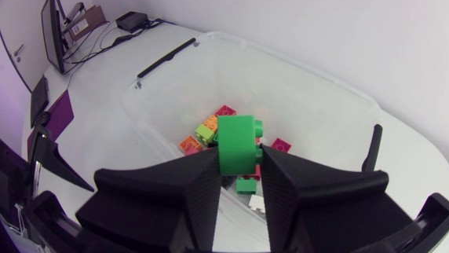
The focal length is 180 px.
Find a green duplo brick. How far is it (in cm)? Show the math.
Location: (236, 144)
Edge pixels: (217, 145), (257, 145)
Size in pixels = 257 - 217 = 40 px
Actual size ≈ 2.1 cm
Depth = focal length · actual size / size in pixels = 180 · 2.1 / 40 = 9.4 cm
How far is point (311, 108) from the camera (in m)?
0.24
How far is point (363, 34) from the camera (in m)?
0.32
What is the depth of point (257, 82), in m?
0.28
